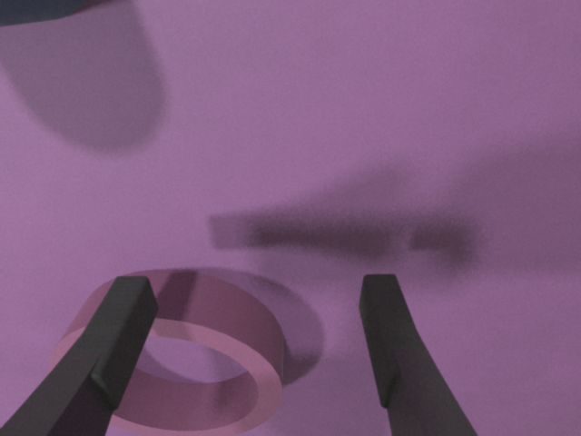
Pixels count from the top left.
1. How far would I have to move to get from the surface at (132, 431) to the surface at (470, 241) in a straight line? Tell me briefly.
Roughly 17.9 centimetres in a straight line.
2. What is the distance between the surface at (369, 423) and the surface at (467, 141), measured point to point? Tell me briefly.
Straight line: 18.7 centimetres.
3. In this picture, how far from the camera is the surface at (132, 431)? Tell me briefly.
Estimated at 16.4 centimetres.
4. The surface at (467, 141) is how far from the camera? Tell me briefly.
10.3 centimetres, roughly.
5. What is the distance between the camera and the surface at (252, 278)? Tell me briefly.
Maybe 13.7 centimetres.
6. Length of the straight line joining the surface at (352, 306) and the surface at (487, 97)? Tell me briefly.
Approximately 9.4 centimetres.
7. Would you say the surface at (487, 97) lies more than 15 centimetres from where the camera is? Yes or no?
no
